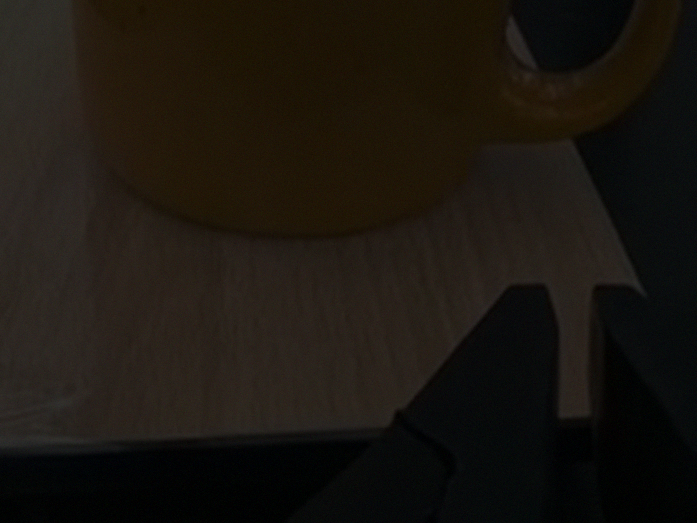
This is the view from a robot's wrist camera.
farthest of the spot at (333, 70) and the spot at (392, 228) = the spot at (392, 228)
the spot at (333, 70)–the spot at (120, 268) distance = 6 cm
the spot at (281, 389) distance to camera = 21 cm
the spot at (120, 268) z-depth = 23 cm
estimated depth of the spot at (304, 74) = 21 cm
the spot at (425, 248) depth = 24 cm
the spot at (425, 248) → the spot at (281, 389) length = 5 cm
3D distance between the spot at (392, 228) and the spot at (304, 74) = 5 cm
